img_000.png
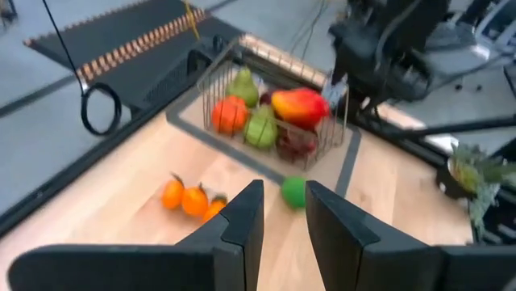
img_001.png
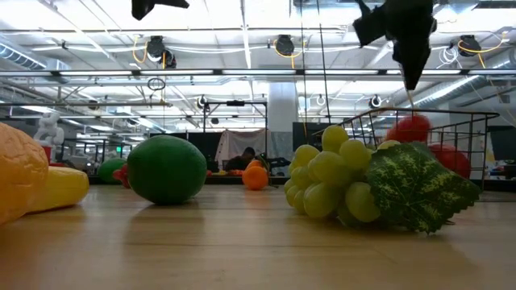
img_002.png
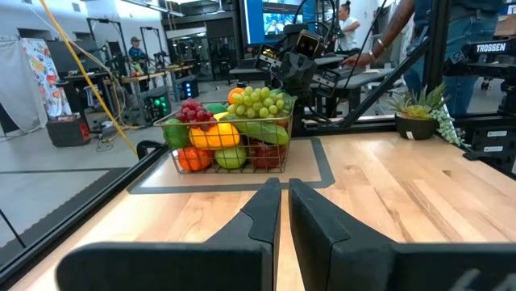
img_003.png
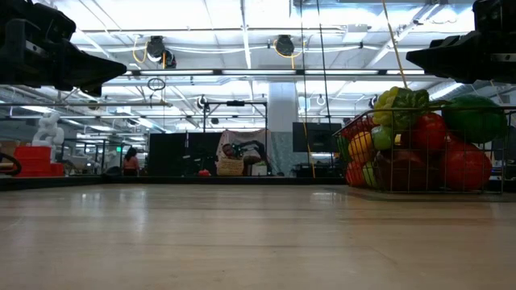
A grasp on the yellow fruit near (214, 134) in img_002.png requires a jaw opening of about 4.9 cm.
